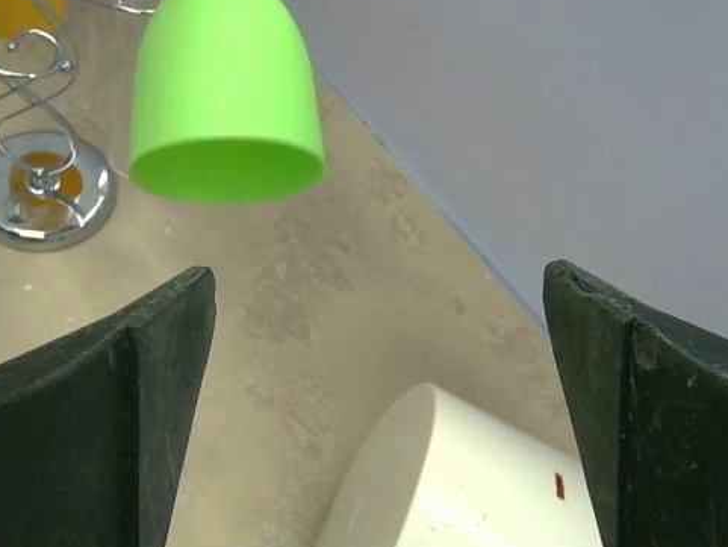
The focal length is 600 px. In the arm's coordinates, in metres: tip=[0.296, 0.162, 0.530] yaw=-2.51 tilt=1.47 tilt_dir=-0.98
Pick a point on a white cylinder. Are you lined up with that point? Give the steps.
White cylinder: pixel (442, 482)
Spot straight below the gripper: (185, 498)
Error right in the image: about 0.149 m
Error up in the image: about -0.010 m, after correcting for the viewing angle (in raw pixels, the point is above the landing spot)
Image right, in the arm's axes = (cos(yaw), sin(yaw)) = (cos(-2.51), sin(-2.51)) = (-0.807, -0.590)
Image up, in the arm's axes = (-sin(yaw), cos(yaw)) = (0.590, -0.807)
Move = error right * image right + error up * image up = 0.149 * (-0.807, -0.590) + (-0.010) * (0.590, -0.807) = (-0.126, -0.080) m
New position = tip + move = (0.296, 0.162) + (-0.126, -0.080) = (0.170, 0.082) m
Distance to move = sqrt((-0.126)^2 + (-0.080)^2) = 0.149 m
Lined up (within 0.02 m)? 0.149 >= 0.02, so no
